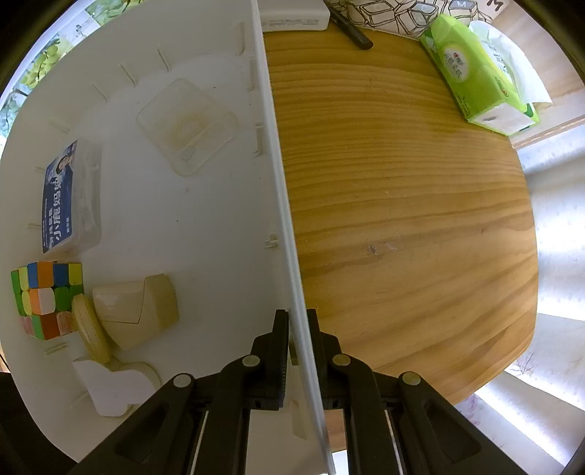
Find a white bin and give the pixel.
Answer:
(281, 205)

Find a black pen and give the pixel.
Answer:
(351, 30)

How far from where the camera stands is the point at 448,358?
1.191 ft

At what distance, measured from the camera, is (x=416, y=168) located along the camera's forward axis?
1.127ft

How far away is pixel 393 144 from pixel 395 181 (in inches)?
2.82

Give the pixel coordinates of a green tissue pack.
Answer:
[475, 73]

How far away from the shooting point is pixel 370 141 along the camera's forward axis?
1.105ft

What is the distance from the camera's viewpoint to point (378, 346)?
1.148 feet

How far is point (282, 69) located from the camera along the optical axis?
321 mm

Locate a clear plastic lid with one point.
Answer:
[185, 126]

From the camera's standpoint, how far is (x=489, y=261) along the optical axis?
362mm

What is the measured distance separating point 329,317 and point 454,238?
27.9 cm

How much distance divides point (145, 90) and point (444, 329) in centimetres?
73.6

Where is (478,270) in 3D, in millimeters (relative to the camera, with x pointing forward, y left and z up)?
(360, -379, -29)

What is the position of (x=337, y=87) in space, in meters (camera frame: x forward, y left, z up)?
(0.329, -0.076, 0.312)

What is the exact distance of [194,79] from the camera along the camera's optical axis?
0.277 m

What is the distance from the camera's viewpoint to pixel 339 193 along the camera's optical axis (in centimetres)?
33.8

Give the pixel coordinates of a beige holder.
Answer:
[134, 314]

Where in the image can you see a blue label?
(66, 197)

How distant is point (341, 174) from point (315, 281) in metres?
0.173
